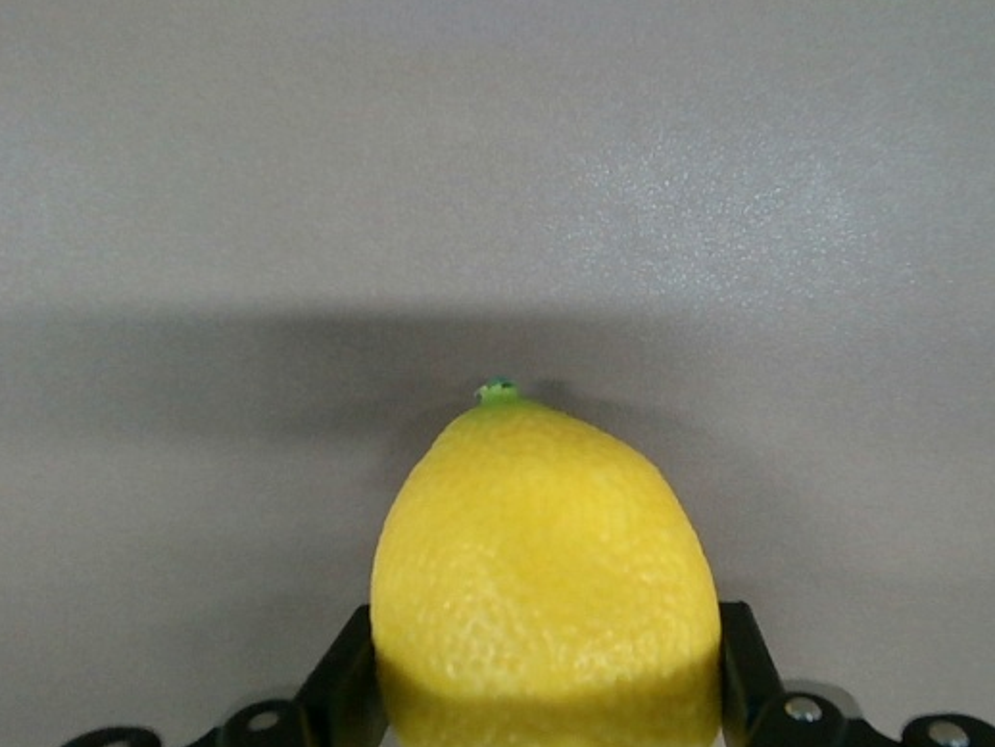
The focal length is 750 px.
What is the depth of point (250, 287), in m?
0.161
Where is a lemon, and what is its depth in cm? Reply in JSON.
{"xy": [546, 605], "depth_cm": 11.9}
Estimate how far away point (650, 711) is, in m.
0.120
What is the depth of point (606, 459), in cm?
13.8
